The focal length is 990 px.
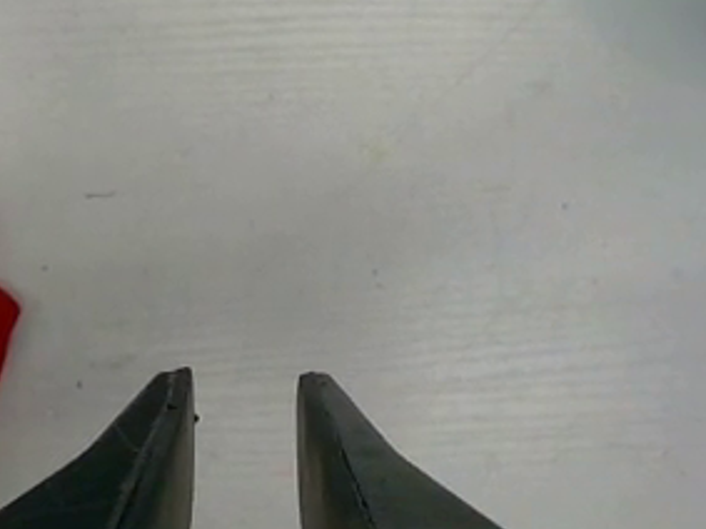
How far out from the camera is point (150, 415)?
122 millimetres

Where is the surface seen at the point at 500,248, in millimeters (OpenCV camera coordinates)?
(49, -5, 337)

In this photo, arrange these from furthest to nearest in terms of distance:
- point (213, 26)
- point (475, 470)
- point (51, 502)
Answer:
point (475, 470)
point (213, 26)
point (51, 502)

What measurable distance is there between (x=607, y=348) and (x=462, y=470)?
0.065 metres

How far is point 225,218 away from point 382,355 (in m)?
0.072

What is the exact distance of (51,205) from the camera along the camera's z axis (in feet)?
1.067

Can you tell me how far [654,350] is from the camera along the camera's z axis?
346 millimetres

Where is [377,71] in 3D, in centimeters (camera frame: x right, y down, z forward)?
(0.8, -6.3, 32.6)

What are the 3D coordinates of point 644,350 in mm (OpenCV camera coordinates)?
(99, 30, 346)

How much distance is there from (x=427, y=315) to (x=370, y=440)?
225mm

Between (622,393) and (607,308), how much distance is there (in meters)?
0.031

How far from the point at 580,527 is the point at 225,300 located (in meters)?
0.149

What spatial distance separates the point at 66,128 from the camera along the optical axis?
1.056 feet

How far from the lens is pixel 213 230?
33.0cm

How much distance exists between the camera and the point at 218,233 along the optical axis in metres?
0.331

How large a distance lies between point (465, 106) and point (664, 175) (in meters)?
0.071

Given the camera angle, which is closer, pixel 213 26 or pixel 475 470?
pixel 213 26

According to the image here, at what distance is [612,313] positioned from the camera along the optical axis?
343 millimetres

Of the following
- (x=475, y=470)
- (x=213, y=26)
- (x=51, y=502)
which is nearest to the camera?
(x=51, y=502)

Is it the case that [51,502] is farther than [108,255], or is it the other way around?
[108,255]

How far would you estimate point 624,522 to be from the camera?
0.355 m

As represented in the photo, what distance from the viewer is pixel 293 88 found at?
1.066ft
